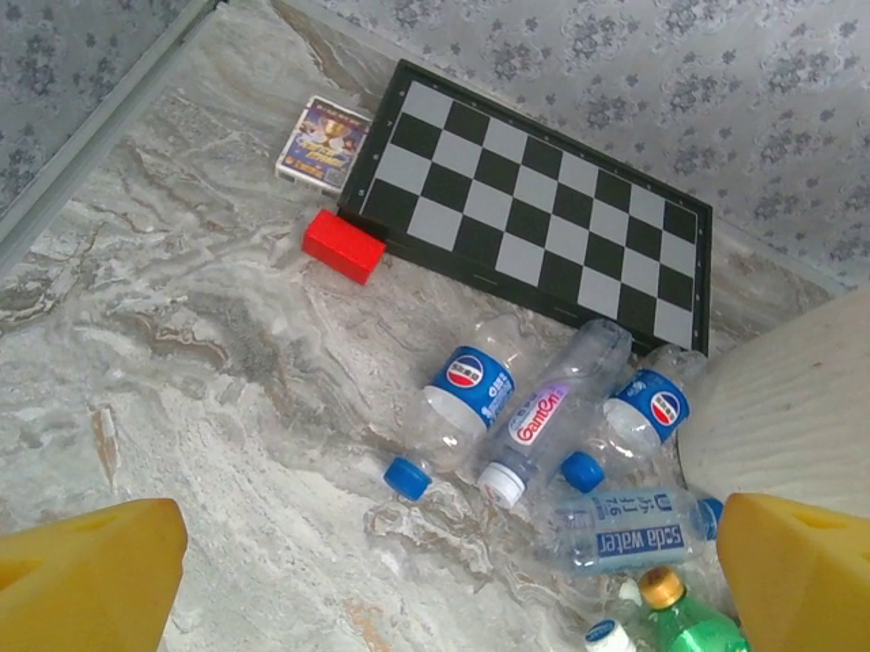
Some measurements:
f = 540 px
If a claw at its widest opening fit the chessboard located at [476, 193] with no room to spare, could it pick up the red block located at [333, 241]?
yes
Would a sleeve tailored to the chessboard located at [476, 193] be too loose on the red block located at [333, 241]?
yes
